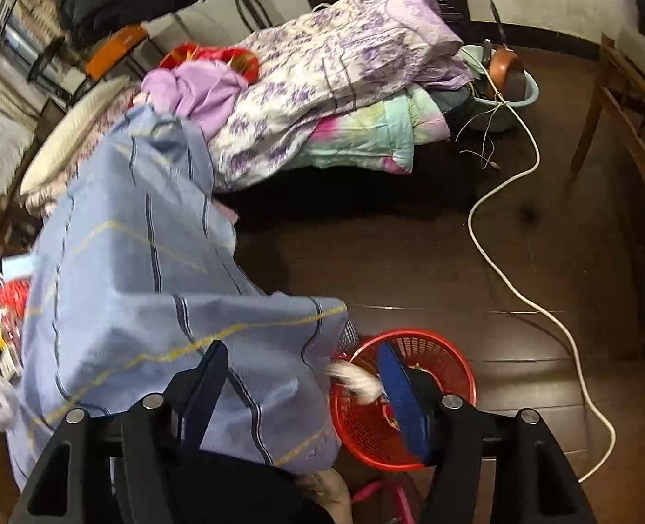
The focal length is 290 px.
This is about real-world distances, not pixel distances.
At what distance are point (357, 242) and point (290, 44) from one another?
0.631m

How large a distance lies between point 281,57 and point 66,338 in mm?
823

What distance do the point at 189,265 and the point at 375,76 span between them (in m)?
0.386

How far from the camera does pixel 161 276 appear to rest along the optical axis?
0.766ft

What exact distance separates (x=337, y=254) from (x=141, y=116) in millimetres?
552

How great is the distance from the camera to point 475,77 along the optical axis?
590 mm

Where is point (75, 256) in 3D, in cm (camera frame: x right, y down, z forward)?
(-25.5, -0.9, 21.5)

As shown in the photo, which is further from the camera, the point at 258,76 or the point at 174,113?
the point at 258,76

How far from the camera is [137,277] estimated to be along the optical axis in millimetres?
199

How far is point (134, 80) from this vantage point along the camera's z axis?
4.026 ft

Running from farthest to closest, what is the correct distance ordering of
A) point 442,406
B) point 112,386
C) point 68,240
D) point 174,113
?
point 174,113 → point 68,240 → point 112,386 → point 442,406

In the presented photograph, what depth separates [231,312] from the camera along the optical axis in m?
0.237

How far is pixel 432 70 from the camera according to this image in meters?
0.361

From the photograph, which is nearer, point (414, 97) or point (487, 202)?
point (414, 97)

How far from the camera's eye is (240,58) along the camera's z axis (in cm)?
68.9

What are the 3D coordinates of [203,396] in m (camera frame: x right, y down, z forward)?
(-0.039, 0.045, 0.082)

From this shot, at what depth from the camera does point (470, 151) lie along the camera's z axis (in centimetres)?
69.2

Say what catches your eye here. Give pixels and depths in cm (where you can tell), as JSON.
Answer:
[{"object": "teal basin", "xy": [508, 95], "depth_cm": 56.5}, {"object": "red mesh basket", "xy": [362, 427]}, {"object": "white cable", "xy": [492, 265]}, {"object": "blurred snack packet", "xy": [357, 381]}]
